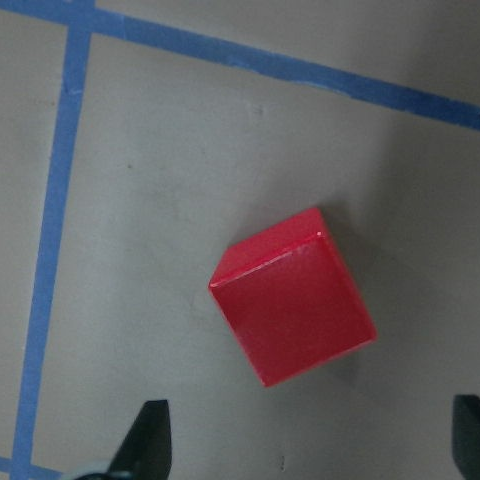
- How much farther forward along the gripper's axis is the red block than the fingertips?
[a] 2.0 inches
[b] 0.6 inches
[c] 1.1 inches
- b
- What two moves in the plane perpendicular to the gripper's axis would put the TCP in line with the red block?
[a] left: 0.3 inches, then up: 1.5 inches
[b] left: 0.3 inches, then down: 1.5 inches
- a
